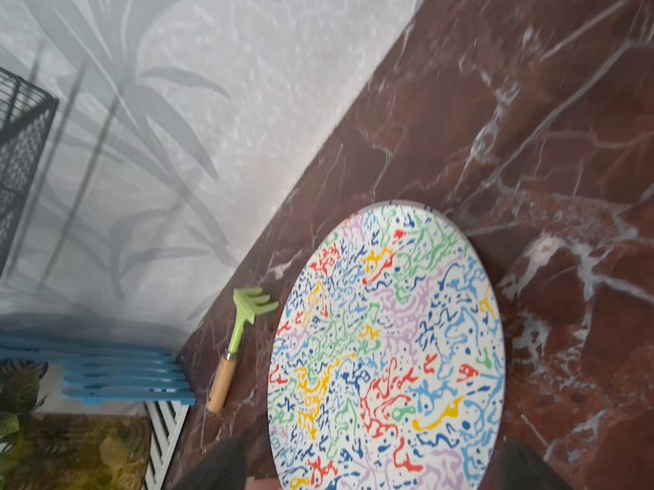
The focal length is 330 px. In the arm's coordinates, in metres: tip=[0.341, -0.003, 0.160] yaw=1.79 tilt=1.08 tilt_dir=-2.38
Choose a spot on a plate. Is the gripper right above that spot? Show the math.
Plate: at (385, 377)
Spot straight below the gripper: (547, 431)
Offset right in the image ≈ -0.100 m
Offset up in the image ≈ 0.031 m
Image right, in the arm's axes = (cos(yaw), sin(yaw)) = (cos(1.79), sin(1.79)) = (-0.217, 0.976)
Image up, in the arm's axes = (-sin(yaw), cos(yaw)) = (-0.976, -0.217)
Move = offset right × image right + offset up × image up = -0.100 × (-0.217, 0.976) + 0.031 × (-0.976, -0.217) = (-0.009, -0.104) m
New position = tip + move = (0.341, -0.003) + (-0.009, -0.104) = (0.332, -0.107) m
Length of the move = √((-0.009)² + (-0.104)²) = 0.104 m
Lined up (within 0.02 m)? 0.104 ≥ 0.02, so no
